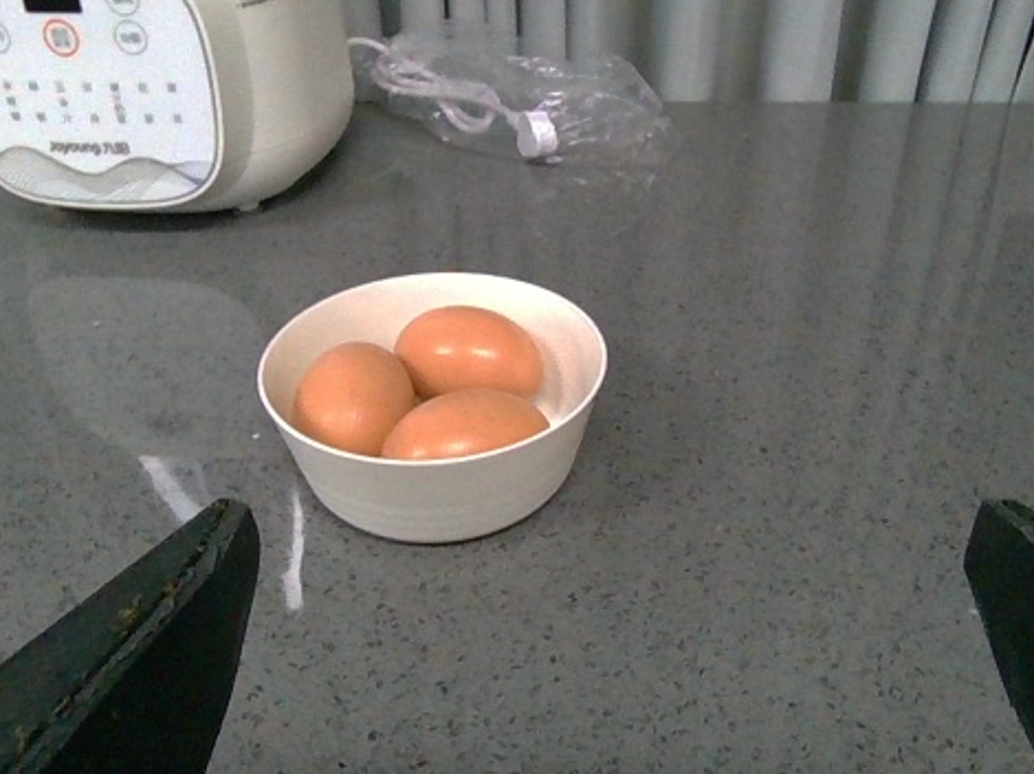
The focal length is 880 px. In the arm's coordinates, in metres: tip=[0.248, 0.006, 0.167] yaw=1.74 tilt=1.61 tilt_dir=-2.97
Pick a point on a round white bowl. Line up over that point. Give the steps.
Round white bowl: at (441, 500)
Spot straight below the gripper: below the picture
Offset right in the picture ≈ -0.037 m
Offset up in the picture ≈ 0.129 m
Picture right, in the arm's axes = (cos(yaw), sin(yaw)) = (cos(1.74), sin(1.74)) = (-0.168, 0.986)
Picture up, in the arm's axes = (-sin(yaw), cos(yaw)) = (-0.986, -0.168)
Move = offset right × picture right + offset up × picture up = -0.037 × (-0.168, 0.986) + 0.129 × (-0.986, -0.168) = (-0.121, -0.058) m
Goal = tip + move = (0.248, 0.006) + (-0.121, -0.058) = (0.127, -0.052) m
Distance to move = √((-0.121)² + (-0.058)²) = 0.134 m
Lined up before moving (within 0.02 m)? 0.134 ≥ 0.02, so no
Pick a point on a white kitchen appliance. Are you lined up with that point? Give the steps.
White kitchen appliance: at (128, 9)
Spot straight below the gripper: below the picture
Offset right in the picture ≈ -0.202 m
Offset up in the picture ≈ 0.365 m
Picture right, in the arm's axes = (cos(yaw), sin(yaw)) = (cos(1.74), sin(1.74)) = (-0.168, 0.986)
Picture up, in the arm's axes = (-sin(yaw), cos(yaw)) = (-0.986, -0.168)
Move = offset right × picture right + offset up × picture up = -0.202 × (-0.168, 0.986) + 0.365 × (-0.986, -0.168) = (-0.326, -0.260) m
Goal = tip + move = (0.248, 0.006) + (-0.326, -0.260) = (-0.078, -0.254) m
Distance to move = √((-0.326)² + (-0.260)²) = 0.417 m
Lined up (within 0.02 m)? 0.417 ≥ 0.02, so no
